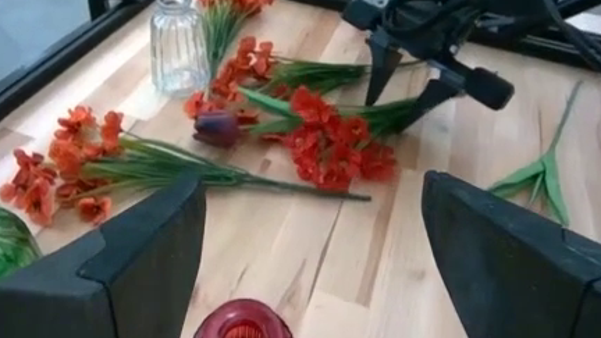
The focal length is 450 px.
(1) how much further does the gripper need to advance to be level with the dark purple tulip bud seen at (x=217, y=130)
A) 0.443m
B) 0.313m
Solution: B)
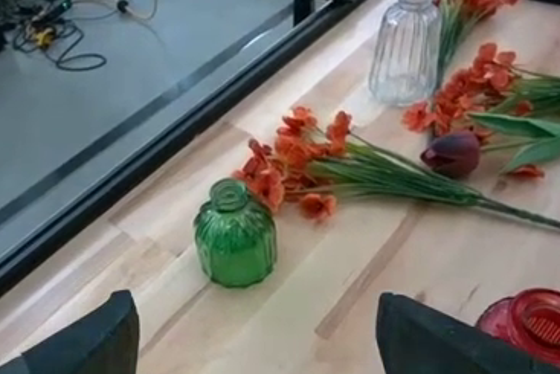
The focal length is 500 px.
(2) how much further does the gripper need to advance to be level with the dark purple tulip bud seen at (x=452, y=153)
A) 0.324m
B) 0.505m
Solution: A)
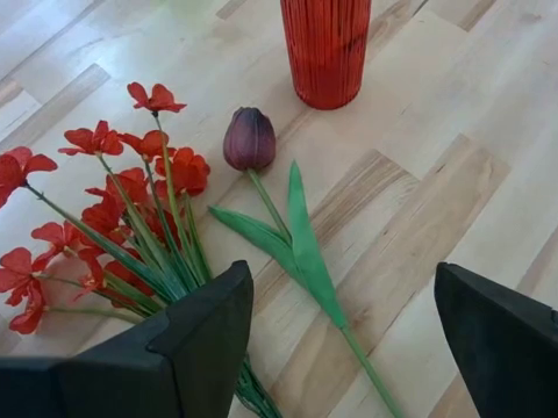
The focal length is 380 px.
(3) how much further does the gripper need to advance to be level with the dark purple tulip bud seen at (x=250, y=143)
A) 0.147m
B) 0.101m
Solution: A)
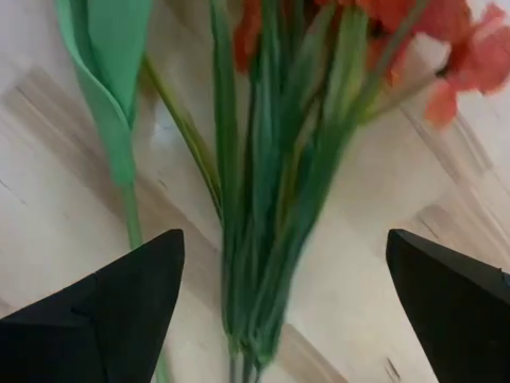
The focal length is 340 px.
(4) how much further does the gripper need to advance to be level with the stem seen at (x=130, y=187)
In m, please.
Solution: 0.018m
